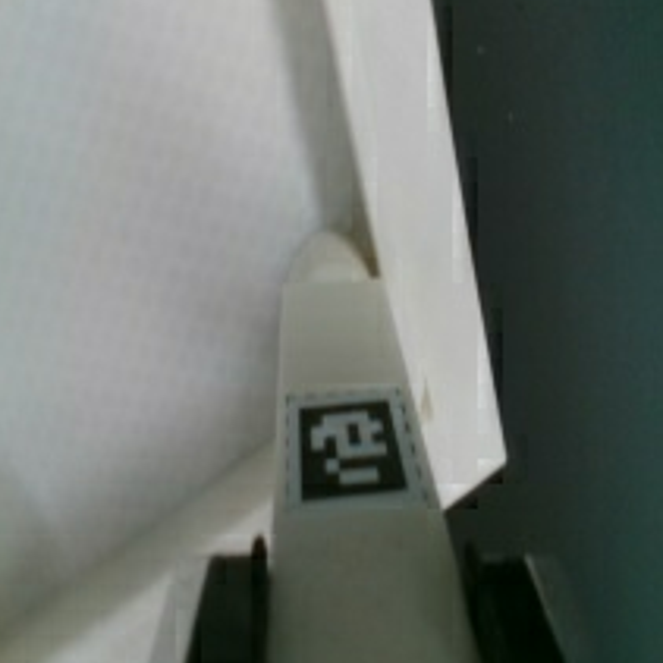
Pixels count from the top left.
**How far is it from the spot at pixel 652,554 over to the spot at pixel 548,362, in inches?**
3.0

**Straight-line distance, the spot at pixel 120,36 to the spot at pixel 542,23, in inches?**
5.5

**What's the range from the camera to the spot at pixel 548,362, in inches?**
7.7

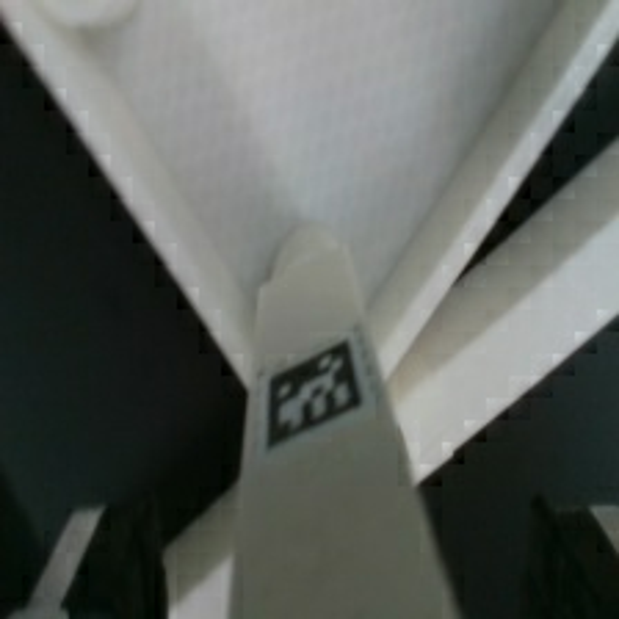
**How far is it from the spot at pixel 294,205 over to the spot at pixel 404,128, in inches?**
1.8

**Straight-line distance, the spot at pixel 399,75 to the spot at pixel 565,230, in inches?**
2.8

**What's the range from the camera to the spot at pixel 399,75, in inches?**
6.5

